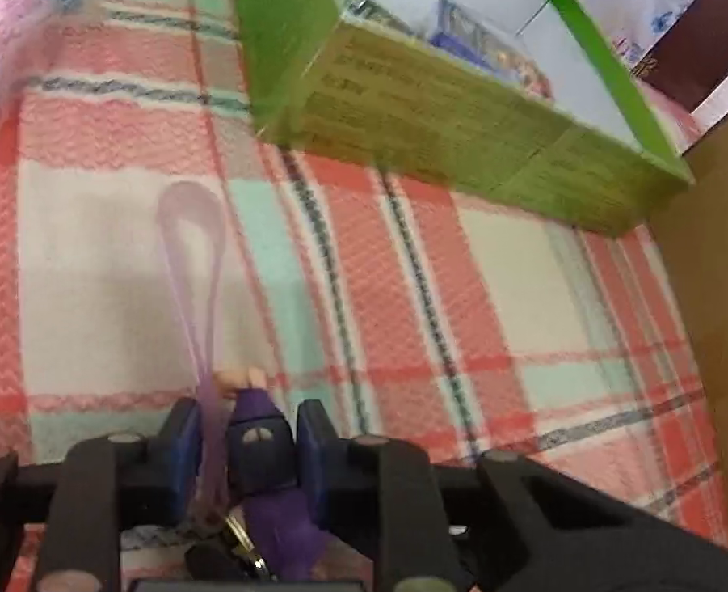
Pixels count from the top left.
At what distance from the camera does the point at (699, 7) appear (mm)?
Somewhere near 592 mm.
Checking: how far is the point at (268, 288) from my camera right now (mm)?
I'd say 199 mm.
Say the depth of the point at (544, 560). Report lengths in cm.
I'd say 6.9 cm.
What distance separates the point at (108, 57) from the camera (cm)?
The depth is 20.9 cm.
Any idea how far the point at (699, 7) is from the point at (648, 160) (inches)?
The distance is about 18.5 in.
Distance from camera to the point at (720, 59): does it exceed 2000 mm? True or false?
false
